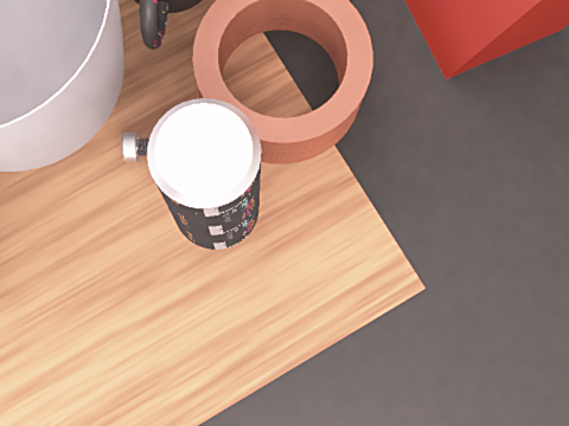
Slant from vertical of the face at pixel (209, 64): 90°
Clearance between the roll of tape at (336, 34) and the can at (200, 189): 11 mm
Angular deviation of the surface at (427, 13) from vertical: 24°
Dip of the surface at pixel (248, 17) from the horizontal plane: 90°
